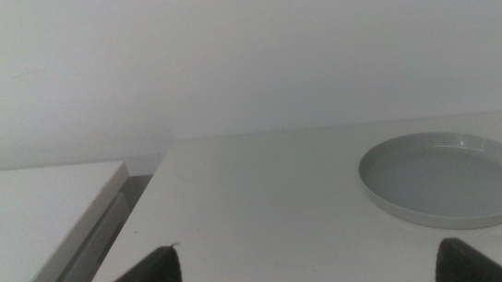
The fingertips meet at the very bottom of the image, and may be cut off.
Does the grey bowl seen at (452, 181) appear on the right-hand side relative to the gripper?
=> yes
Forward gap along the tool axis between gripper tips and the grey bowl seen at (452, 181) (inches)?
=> 13.5 inches ahead.
